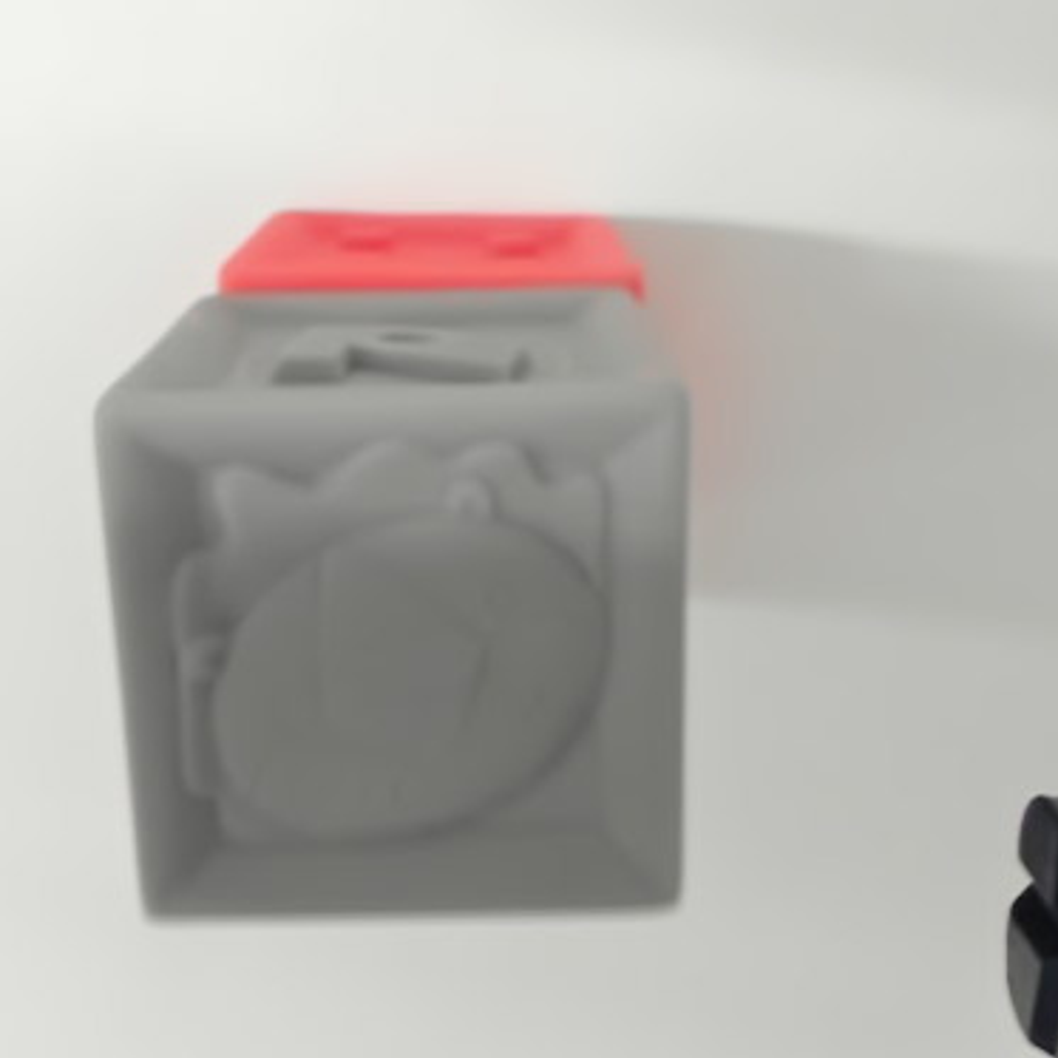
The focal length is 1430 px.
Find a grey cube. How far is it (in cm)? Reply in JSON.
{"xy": [401, 509], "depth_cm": 13.4}
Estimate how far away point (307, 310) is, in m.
0.17
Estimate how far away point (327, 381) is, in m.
0.14
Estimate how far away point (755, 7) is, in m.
0.22
